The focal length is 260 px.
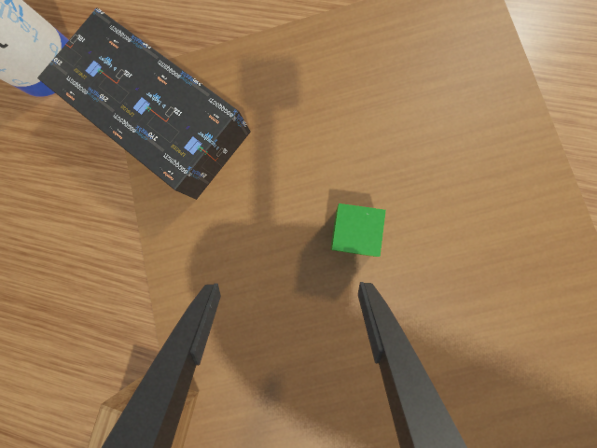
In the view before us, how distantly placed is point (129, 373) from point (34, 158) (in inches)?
8.05

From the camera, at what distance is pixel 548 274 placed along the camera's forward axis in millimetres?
189

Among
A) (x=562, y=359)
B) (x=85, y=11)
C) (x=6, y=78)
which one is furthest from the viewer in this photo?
(x=85, y=11)

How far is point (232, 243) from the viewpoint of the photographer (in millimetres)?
210

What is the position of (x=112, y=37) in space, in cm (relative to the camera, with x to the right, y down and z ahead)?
(-14.1, -14.1, 19.9)

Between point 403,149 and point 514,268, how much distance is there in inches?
4.64

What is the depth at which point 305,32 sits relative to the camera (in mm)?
225

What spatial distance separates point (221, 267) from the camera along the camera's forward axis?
0.208m

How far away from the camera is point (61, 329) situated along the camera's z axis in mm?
215

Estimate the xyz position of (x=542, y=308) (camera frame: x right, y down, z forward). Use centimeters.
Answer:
(17.3, 6.0, 18.7)

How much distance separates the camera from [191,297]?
0.208 meters

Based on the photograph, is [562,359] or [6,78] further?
[6,78]

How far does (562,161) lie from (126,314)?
356mm

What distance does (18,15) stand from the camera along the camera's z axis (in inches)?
7.63

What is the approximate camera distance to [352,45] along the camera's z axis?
0.721 ft

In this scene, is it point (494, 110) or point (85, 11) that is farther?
point (85, 11)

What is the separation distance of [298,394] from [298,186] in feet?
0.512
